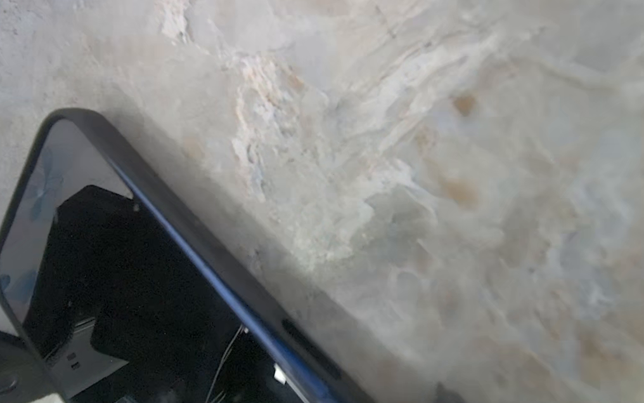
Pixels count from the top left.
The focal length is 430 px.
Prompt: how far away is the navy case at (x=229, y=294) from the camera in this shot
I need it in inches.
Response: I'd say 4.3 inches.

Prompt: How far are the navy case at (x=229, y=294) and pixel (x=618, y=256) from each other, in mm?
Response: roughly 85 millimetres

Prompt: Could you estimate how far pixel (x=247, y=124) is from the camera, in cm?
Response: It's roughly 11.0 centimetres from the lens.

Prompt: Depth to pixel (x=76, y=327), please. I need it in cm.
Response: Somewhere near 13.3 centimetres.

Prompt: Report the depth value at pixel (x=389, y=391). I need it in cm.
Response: Approximately 10.6 centimetres.

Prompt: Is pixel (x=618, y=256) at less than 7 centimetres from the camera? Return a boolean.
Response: False

